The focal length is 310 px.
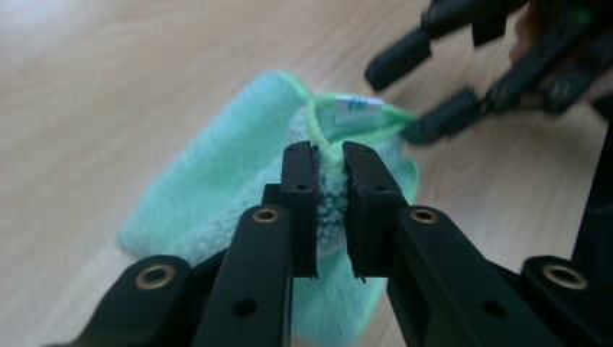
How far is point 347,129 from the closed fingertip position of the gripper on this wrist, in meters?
0.052

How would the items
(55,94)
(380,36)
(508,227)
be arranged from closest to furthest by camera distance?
(55,94) < (508,227) < (380,36)

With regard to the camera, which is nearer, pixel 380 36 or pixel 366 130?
pixel 366 130

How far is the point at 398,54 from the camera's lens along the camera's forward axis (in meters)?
0.179

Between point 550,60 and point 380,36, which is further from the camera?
point 380,36

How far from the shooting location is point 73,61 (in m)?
0.184

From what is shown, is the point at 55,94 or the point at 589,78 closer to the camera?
the point at 589,78

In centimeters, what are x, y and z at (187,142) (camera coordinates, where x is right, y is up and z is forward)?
(-6.9, 1.8, 18.1)

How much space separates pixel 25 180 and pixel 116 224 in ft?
0.163

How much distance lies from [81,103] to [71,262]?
0.289ft

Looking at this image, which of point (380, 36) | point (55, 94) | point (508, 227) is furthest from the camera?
point (380, 36)

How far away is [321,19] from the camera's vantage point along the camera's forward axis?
0.799ft

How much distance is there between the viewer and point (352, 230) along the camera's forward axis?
0.306 feet

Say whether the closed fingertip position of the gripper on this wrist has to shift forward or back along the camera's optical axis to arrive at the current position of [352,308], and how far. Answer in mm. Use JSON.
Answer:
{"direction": "forward", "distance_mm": 45}

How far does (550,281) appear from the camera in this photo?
5.9 centimetres

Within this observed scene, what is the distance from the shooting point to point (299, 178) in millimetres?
89

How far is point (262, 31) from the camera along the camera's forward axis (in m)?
0.226

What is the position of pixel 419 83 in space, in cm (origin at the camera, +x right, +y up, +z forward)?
(8.8, 7.1, 24.4)

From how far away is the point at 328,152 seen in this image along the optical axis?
0.116 meters

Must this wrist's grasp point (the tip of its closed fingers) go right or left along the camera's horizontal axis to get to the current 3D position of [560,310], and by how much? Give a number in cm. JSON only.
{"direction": "right", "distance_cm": 3.4}

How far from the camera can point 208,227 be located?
0.138 metres

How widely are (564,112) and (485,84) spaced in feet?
0.437

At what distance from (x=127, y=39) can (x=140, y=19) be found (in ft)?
0.063

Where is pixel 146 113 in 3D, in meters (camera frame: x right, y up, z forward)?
(-0.093, 0.035, 0.182)

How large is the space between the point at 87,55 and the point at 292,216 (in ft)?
0.604

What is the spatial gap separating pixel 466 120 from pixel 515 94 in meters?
0.025

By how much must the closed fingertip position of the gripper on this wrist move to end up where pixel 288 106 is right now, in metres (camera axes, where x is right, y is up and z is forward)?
(-0.020, 0.041, 0.070)
